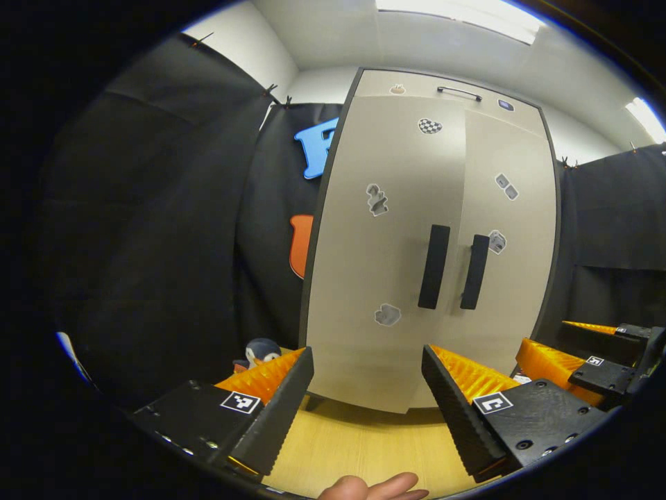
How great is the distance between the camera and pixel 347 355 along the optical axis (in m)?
0.37

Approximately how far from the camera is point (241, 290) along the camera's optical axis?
91.4cm

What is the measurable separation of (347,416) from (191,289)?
2.241ft

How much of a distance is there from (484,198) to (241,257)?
0.89 meters

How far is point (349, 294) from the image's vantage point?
36.6cm

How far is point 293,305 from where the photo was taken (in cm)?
89.9

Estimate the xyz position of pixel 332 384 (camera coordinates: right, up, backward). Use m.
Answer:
(-0.016, -0.317, -0.387)

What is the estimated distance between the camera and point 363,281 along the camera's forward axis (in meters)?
0.36

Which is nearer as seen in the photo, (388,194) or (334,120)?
(388,194)

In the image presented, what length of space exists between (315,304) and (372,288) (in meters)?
0.11

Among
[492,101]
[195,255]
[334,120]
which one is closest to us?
[492,101]

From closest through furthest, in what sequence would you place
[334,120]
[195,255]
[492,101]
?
[492,101] < [195,255] < [334,120]

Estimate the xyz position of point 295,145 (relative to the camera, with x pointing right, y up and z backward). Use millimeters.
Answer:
(-191, 528, -892)

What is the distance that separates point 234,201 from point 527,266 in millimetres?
959

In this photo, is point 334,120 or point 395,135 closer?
point 395,135

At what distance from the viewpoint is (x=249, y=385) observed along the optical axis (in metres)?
0.09

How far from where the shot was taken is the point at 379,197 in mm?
347

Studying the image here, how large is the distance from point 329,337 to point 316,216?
25.1 cm

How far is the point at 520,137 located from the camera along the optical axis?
0.28 metres

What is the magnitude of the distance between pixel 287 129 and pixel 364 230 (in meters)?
0.85

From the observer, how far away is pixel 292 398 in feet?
0.31

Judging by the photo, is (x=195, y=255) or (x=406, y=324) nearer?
(x=406, y=324)

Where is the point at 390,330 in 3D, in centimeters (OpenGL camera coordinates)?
(9.3, -15.4, -34.1)
